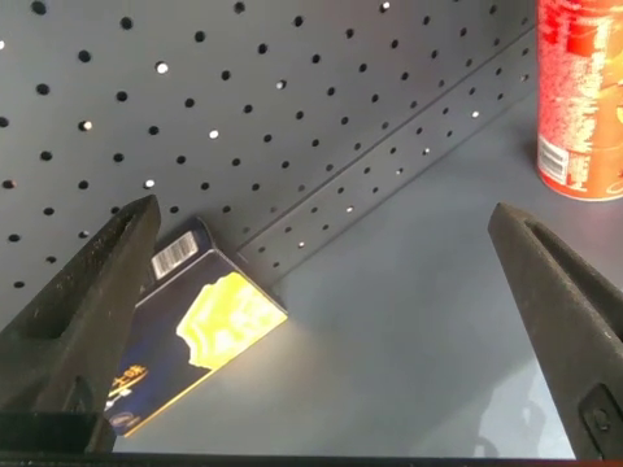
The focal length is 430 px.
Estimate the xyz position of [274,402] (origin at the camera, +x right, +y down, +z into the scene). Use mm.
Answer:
(-26, 117, 291)

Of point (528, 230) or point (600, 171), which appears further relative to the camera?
point (600, 171)

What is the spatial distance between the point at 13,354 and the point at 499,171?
328 mm

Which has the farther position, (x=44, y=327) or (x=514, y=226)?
(x=514, y=226)

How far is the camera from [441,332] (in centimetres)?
27.6

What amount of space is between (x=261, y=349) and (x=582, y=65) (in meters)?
0.267

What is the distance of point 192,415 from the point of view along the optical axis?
31.0 centimetres

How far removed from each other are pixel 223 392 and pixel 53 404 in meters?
0.259

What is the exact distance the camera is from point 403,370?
27.2cm

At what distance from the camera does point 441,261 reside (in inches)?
12.02

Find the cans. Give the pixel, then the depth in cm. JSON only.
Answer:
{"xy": [609, 96], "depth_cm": 23.2}

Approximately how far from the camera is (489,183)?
1.065 ft

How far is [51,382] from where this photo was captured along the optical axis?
6.8 cm

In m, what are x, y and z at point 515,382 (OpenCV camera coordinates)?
(0.116, 0.085, 0.245)

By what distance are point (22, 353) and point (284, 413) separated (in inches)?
9.32

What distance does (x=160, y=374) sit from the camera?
304mm

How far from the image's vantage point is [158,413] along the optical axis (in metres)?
0.324
